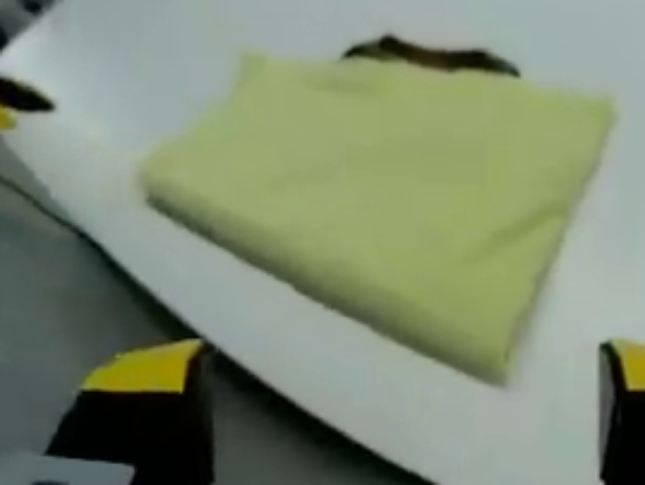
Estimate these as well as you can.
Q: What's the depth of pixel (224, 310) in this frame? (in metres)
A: Close to 0.35 metres.
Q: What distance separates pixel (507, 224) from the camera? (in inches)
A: Maybe 11 inches.
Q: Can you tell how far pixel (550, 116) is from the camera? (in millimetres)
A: 298 millimetres, roughly.
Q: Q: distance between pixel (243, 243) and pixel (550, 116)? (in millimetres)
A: It's about 230 millimetres.
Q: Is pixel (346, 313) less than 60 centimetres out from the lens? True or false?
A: True
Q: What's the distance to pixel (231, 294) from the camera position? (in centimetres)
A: Roughly 36 centimetres from the viewpoint.
